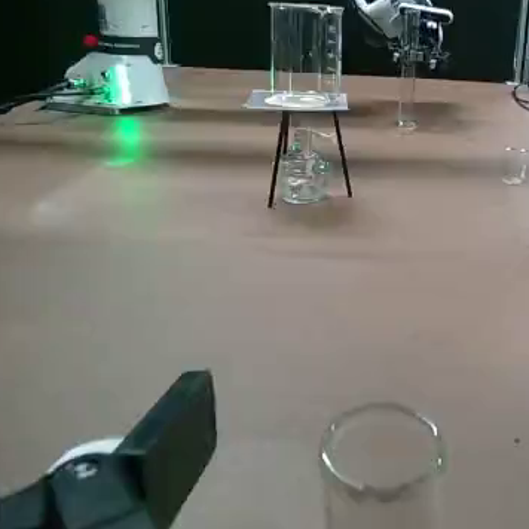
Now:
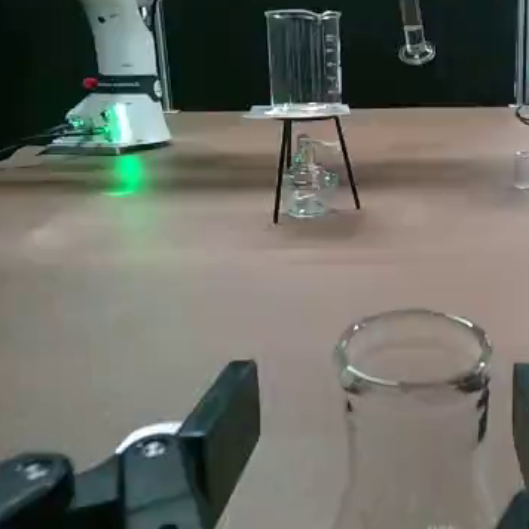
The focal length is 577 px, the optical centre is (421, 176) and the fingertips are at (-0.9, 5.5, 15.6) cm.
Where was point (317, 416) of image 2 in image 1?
[290, 421]
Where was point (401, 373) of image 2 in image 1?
[367, 475]
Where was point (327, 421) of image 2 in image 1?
[300, 427]
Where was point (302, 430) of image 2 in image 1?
[273, 433]
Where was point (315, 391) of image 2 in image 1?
[292, 395]
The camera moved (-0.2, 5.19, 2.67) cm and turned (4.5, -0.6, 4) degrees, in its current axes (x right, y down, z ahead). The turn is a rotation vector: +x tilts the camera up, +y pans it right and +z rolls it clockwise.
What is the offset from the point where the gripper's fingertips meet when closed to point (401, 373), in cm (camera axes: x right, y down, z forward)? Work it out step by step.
In image 1: (367, 475)
Lens distortion: small
Corrected for the turn = (367, 475) rotated by (-4.5, 0.6, -4) degrees = (394, 538)
Parallax in y = 538 - 373 = 165 px
Pixels from centre = 538 - 176 = 362 px
Depth = (focal length * move down - pixels from centre * move ahead) / parallax = (577 * 5.19 - 362 * 2.67) / 165 = (2994.63 - 966.54) / 165 = 2028.09 / 165 = 12.3 cm
Right of the camera = (x - centre x) * depth / focal length = (401 - 421) * 12.3 / 577 = -0.4 cm
Down from the camera = (y - centre y) * depth / focal length = (373 - 176) * 12.3 / 577 = 4.2 cm
Offset = (right, down, depth) - fingertips = (-0.4, 4.2, 12.3) - (-0.9, 5.5, 15.6) = (0.5, -1.3, -3.3) cm
Would the fingertips close on that exact spot? maybe
